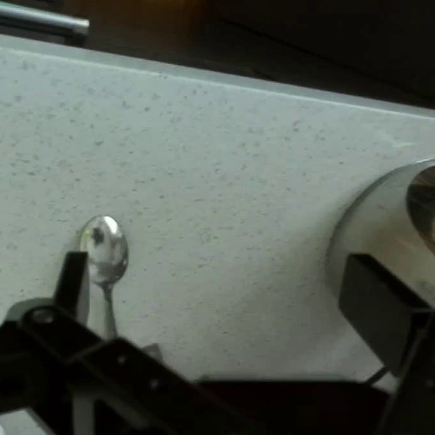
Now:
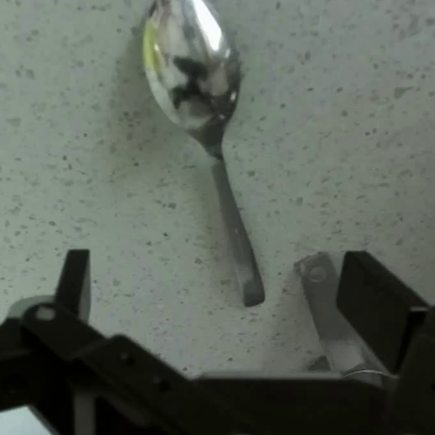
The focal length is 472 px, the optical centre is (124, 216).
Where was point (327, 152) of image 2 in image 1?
[163, 292]
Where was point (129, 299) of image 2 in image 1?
hidden
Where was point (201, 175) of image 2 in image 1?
[97, 301]
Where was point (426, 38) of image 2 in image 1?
[213, 244]
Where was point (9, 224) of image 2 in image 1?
out of view
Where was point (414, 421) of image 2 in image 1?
on the gripper
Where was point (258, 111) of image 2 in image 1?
[132, 271]
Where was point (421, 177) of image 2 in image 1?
[207, 305]
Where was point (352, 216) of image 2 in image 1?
[172, 324]
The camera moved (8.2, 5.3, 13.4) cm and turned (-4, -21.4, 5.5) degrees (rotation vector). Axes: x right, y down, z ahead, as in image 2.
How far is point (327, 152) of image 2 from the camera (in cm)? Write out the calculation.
Same point in image 1: (163, 292)
Lens distortion: small
Without the rotation = (163, 292) rotated by (4, 21.4, -5.5) degrees = (361, 251)
Shift in y = 251 - 152 = 99 px
Pixels from centre = 251 - 216 = 35 px
Depth = (focal length * move down - pixels from centre * move ahead) / shift = (472 * 5.3 - 35 * 13.4) / 99 = (2501.6 - 469) / 99 = 2032.6 / 99 = 20.5 cm
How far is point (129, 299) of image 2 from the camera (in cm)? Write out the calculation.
Same point in image 1: hidden, so can't triangulate
Depth by eye: about 24.4 cm
